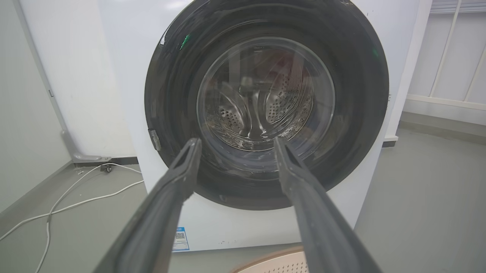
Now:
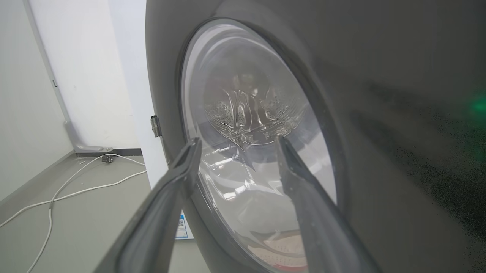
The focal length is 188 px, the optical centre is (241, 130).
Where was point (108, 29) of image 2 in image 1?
[103, 36]
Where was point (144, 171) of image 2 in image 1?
[141, 181]
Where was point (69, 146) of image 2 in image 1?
[67, 156]
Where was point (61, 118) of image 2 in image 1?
[58, 128]
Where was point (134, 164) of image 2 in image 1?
[133, 173]
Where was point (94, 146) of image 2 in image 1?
[92, 156]
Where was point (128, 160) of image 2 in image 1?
[127, 169]
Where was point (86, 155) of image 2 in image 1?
[85, 165]
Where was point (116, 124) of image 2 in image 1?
[114, 133]
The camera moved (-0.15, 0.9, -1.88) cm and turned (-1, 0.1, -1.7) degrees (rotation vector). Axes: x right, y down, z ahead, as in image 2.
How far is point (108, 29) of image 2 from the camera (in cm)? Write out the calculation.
In image 1: (103, 36)
Lens distortion: small
With the camera's turn undone = (103, 36) rotated by (1, -0.1, 1.7) degrees = (104, 28)
Shift in x = 104 - 108 = -4 px, too small to triangulate
Depth by eye ~ 82.5 cm
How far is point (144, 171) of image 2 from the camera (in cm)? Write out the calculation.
In image 1: (141, 181)
Lens distortion: small
With the camera's turn undone = (141, 181) rotated by (1, -0.1, 1.7) degrees = (140, 175)
Shift in x = 140 - 144 = -4 px, too small to triangulate
Depth by eye ~ 98.5 cm
